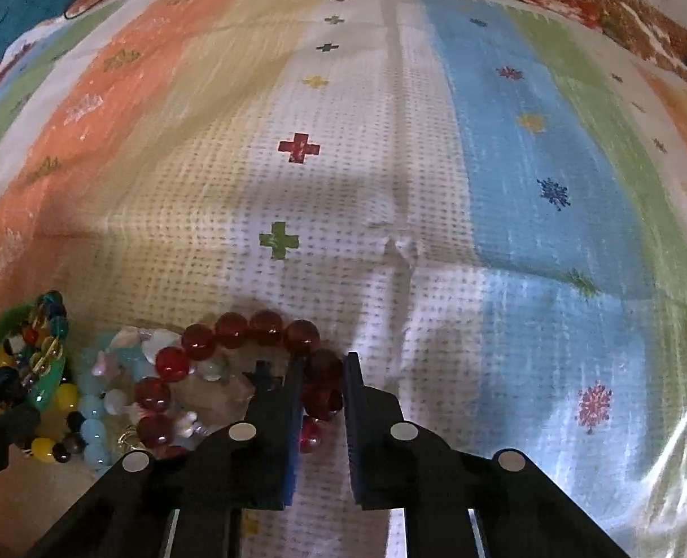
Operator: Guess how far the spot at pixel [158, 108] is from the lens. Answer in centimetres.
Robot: About 18.4 cm
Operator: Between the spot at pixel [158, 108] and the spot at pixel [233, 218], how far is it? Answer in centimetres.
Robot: About 12.0 cm
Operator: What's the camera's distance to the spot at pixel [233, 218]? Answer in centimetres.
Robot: About 14.3 cm
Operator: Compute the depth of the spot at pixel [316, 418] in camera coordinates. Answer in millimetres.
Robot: About 111 mm
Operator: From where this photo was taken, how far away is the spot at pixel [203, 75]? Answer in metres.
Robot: About 0.198 m
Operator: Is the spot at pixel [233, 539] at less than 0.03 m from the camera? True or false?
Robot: False
